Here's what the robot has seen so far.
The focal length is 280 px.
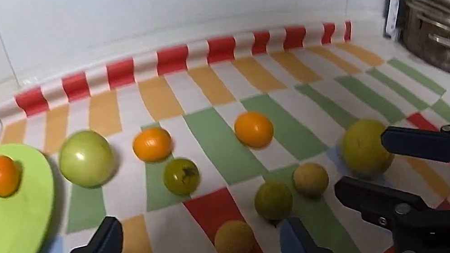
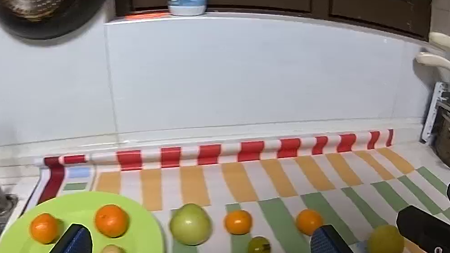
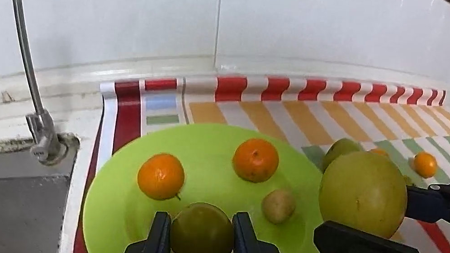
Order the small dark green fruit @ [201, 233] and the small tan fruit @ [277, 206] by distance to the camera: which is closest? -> Checking the small dark green fruit @ [201, 233] against the small tan fruit @ [277, 206], the one with less depth is the small dark green fruit.
